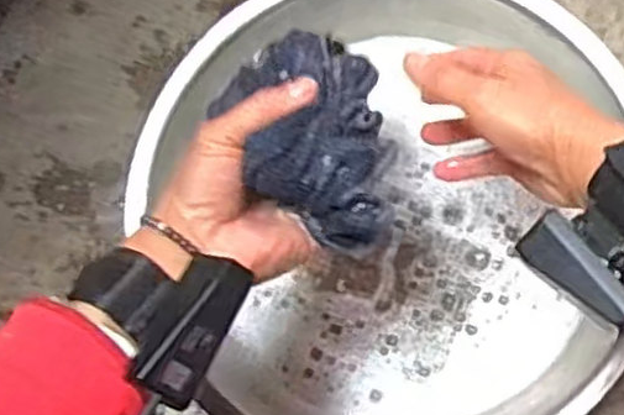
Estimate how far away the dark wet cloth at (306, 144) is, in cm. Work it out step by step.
Edges: (319, 34), (319, 243)
True size ≈ 12.2 cm
Apparent size = 243 - 34 = 209 px
Focal length ≈ 880 px
Depth = focal length · true size / apparent size = 880 · 12.2 / 209 = 51.4 cm
